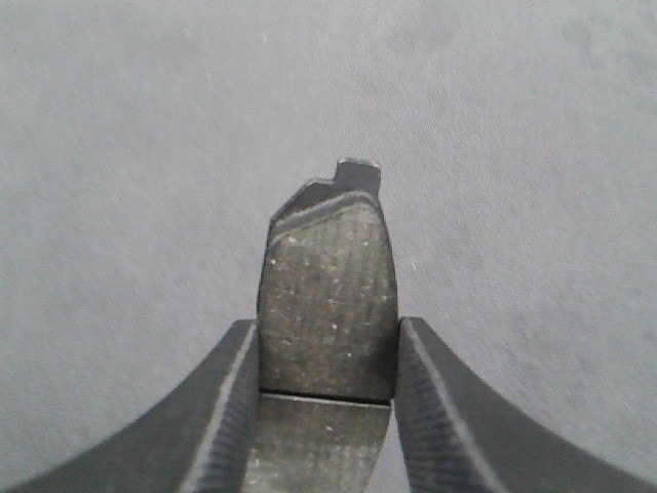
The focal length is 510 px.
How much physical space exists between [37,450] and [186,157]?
17.8 cm

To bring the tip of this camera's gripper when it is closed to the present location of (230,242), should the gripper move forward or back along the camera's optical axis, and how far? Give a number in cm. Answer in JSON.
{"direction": "forward", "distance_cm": 17.4}

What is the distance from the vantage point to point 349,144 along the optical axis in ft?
1.056

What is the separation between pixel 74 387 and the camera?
0.264m

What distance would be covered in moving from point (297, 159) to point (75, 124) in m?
0.150

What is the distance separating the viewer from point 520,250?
0.287 m

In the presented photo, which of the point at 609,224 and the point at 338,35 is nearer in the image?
the point at 609,224

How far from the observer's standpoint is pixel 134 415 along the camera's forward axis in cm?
25.7

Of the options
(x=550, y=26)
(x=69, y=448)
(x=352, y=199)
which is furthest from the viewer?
(x=550, y=26)

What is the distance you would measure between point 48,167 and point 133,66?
3.64 inches

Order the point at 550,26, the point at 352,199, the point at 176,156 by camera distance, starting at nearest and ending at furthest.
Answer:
the point at 352,199 → the point at 176,156 → the point at 550,26

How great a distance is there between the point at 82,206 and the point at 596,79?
339 millimetres

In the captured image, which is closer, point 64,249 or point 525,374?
point 525,374

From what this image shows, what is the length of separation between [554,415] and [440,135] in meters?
0.172

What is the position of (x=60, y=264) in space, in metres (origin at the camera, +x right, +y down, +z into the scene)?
(-0.153, 0.020, 0.293)

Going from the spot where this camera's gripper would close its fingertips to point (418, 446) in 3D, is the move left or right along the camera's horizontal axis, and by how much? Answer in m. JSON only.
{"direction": "right", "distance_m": 0.018}

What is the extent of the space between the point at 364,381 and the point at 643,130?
0.293 metres

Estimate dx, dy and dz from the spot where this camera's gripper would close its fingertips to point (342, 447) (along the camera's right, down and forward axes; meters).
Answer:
(0.004, 0.022, 0.002)

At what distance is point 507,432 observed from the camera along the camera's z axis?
73 mm

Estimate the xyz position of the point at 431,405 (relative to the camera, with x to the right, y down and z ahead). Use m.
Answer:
(0.019, 0.032, 0.094)

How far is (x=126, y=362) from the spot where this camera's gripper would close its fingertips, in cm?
18.6

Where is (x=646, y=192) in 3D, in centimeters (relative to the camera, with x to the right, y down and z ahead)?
(18.7, -2.2, 30.1)

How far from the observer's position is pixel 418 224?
0.296 meters

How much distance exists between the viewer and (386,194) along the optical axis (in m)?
0.305

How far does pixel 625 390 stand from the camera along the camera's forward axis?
25.4 centimetres

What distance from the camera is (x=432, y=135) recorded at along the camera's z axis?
1.057 feet

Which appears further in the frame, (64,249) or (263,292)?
(64,249)
